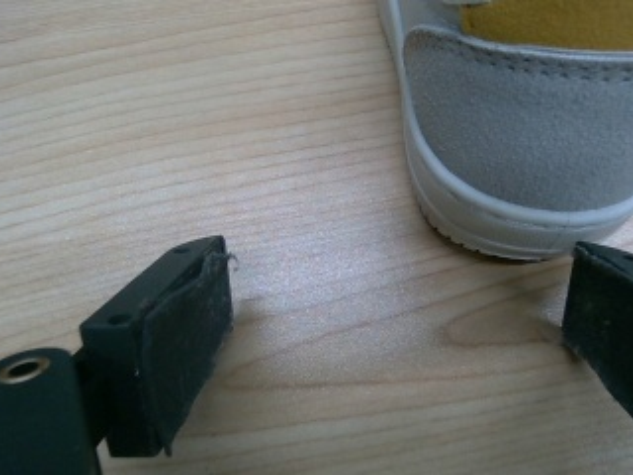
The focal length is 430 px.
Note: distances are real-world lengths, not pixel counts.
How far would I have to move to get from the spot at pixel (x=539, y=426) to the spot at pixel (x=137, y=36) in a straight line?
approx. 17.6 centimeters
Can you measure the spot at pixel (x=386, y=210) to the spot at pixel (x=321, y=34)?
approx. 7.6 centimeters
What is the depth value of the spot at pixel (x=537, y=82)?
approx. 6.9 centimeters
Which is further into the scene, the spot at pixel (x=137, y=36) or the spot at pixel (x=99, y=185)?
the spot at pixel (x=137, y=36)
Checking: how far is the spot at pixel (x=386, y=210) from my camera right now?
approx. 11.9 centimeters
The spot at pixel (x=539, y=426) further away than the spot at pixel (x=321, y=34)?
no
